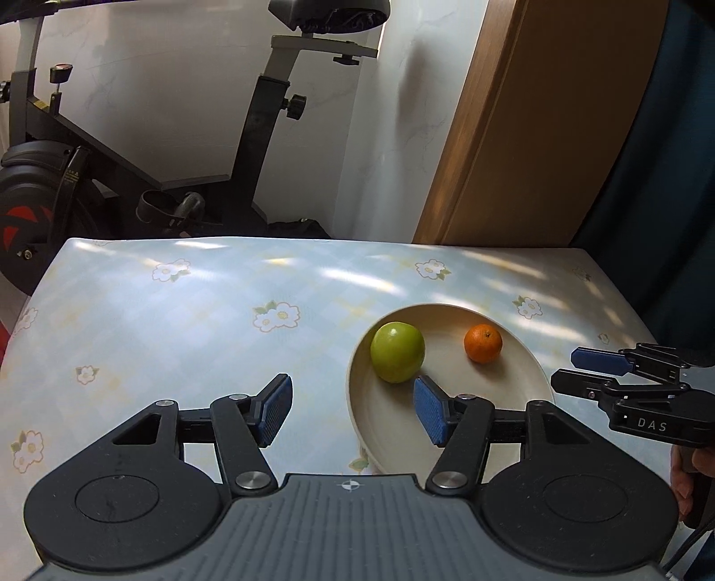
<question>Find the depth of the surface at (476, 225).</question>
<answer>roughly 471mm</answer>
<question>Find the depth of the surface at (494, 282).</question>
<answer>roughly 415mm</answer>
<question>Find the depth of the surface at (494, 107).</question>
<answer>roughly 330mm</answer>
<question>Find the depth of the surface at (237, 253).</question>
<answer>roughly 370mm</answer>
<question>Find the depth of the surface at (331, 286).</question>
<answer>roughly 356mm</answer>
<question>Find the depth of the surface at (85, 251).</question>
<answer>roughly 328mm</answer>
